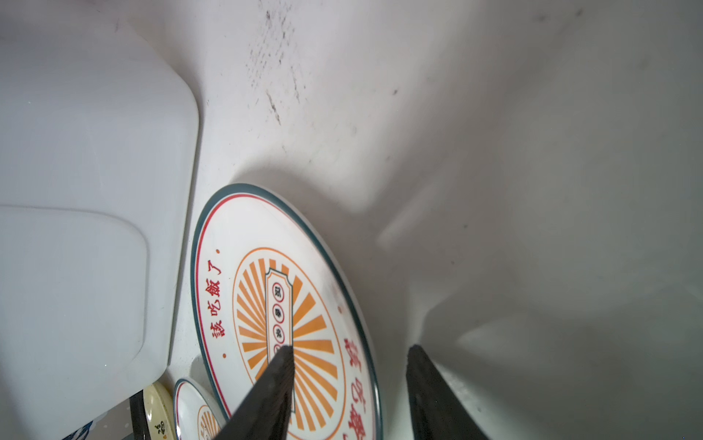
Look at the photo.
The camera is 8.9 centimetres above the table.
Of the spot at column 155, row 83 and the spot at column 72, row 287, the spot at column 72, row 287 is higher.
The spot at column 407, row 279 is 0.0 centimetres above the table.
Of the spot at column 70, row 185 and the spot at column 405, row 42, the spot at column 70, row 185 is higher.
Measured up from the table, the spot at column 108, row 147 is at 5.6 centimetres.
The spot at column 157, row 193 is 2.8 centimetres above the table.
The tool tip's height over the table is 2.2 centimetres.
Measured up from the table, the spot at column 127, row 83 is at 4.5 centimetres.
